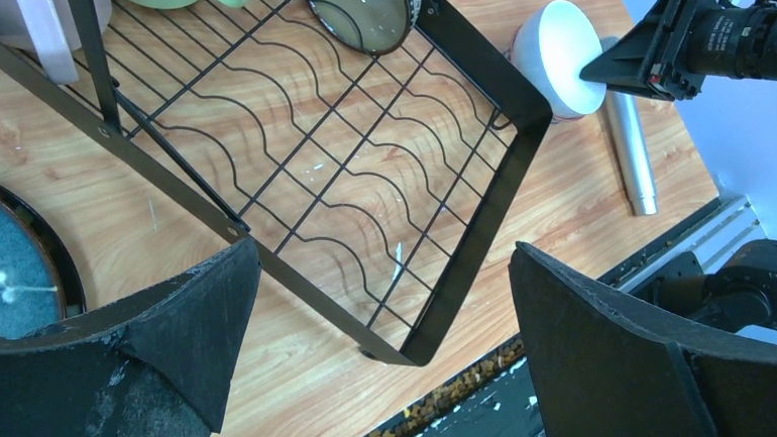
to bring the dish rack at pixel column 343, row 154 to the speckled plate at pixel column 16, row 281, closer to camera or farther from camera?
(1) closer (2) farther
1
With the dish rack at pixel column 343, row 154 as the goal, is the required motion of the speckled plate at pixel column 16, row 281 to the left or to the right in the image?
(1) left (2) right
2
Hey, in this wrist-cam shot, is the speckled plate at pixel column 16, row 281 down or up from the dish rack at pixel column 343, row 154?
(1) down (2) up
1
